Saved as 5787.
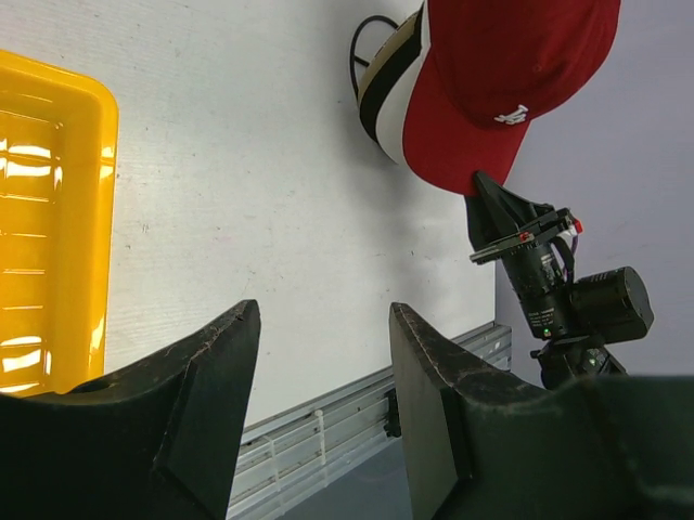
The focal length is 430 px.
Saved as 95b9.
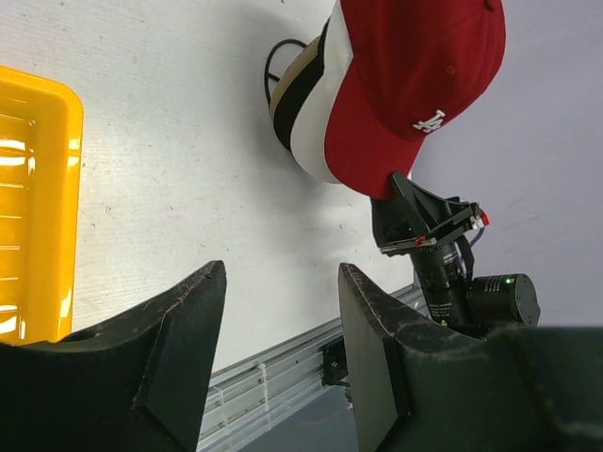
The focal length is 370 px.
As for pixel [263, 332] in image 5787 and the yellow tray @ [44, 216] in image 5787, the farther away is pixel [263, 332] in image 5787.
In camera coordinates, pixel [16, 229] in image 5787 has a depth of 11.1 in.
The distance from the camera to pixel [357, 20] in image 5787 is 20.0 in.
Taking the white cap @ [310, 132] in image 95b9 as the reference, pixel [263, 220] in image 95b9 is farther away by 3.1 in.
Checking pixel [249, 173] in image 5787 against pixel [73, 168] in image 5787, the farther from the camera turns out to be pixel [249, 173] in image 5787.
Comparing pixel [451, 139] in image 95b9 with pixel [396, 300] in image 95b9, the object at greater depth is pixel [451, 139] in image 95b9.
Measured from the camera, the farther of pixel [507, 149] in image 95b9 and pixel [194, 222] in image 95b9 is pixel [507, 149] in image 95b9.
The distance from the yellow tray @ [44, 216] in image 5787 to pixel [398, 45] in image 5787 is 13.4 in.
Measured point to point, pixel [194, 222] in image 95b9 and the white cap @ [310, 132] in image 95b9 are 6.6 in apart.
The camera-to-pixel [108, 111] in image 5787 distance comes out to 10.4 in.
